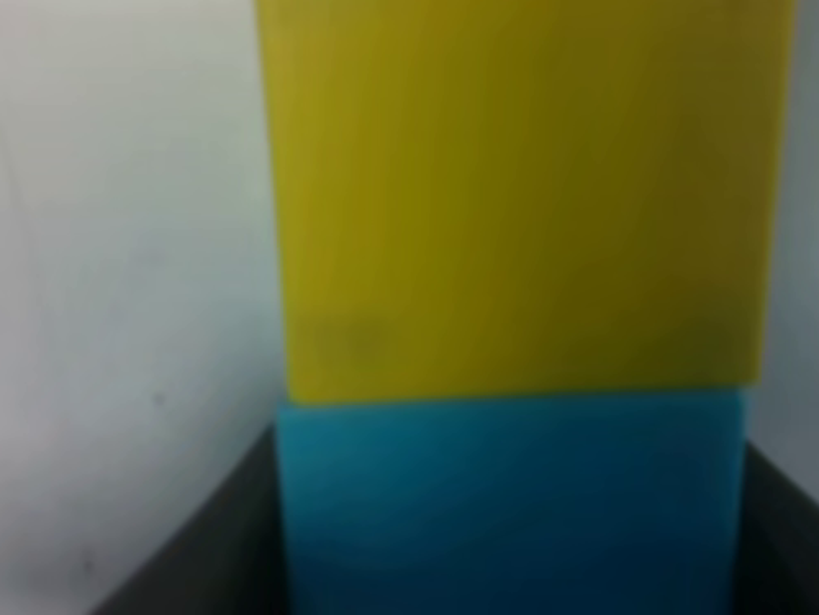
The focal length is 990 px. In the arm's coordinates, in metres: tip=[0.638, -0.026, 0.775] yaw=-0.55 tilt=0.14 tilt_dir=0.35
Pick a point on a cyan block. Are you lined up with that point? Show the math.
Cyan block: pixel (511, 504)
Where the gripper would land: (471, 471)
Offset right in the picture: about 0.001 m
Offset up in the picture: about 0.009 m (measured parallel to the ground, though from here the point appears below the landing spot)
Picture right, in the arm's axes = (cos(yaw), sin(yaw)) = (cos(-0.55), sin(-0.55)) = (0.853, -0.523)
Picture up, in the arm's axes = (-sin(yaw), cos(yaw)) = (0.523, 0.853)
Move = offset right * picture right + offset up * picture up = 0.001 * (0.853, -0.523) + 0.009 * (0.523, 0.853) = (0.006, 0.007) m
New position = tip + move = (0.638, -0.026) + (0.006, 0.007) = (0.644, -0.019) m
Distance to move = sqrt(0.006^2 + 0.007^2) = 0.009 m
Lined up (within 0.02 m)? 0.009 < 0.02, so yes
